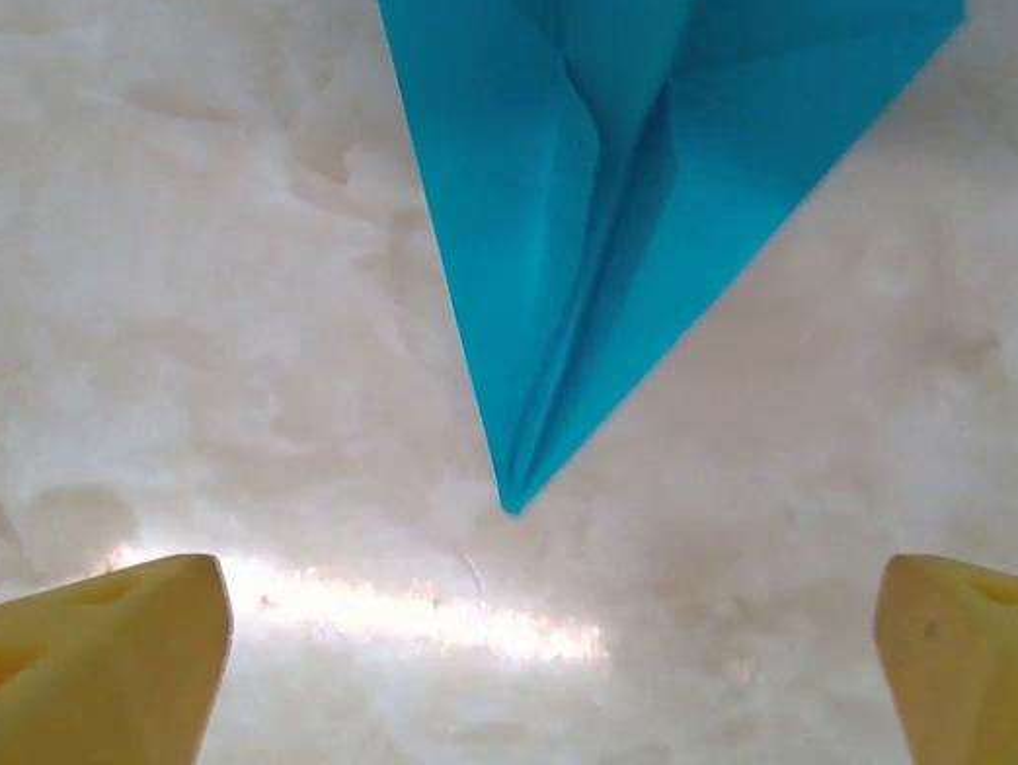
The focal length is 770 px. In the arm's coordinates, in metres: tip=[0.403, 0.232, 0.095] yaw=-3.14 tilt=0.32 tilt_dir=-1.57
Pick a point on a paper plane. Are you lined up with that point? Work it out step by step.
Paper plane: pixel (648, 121)
Going straight down, the gripper lands at: (551, 424)
Offset right in the picture ≈ 0.019 m
Offset up in the picture ≈ 0.063 m
Picture right, in the arm's axes = (cos(yaw), sin(yaw)) = (cos(-3.14), sin(-3.14)) = (-1.000, -0.002)
Picture up, in the arm's axes = (-sin(yaw), cos(yaw)) = (0.002, -1.000)
Move = offset right · picture right + offset up · picture up = 0.019 · (-1.000, -0.002) + 0.063 · (0.002, -1.000) = (-0.019, -0.063) m
Goal = tip + move = (0.403, 0.232) + (-0.019, -0.063) = (0.384, 0.169) m
Distance to move = √((-0.019)² + (-0.063)²) = 0.066 m
Lined up (within 0.02 m)? 0.066 ≥ 0.02, so no
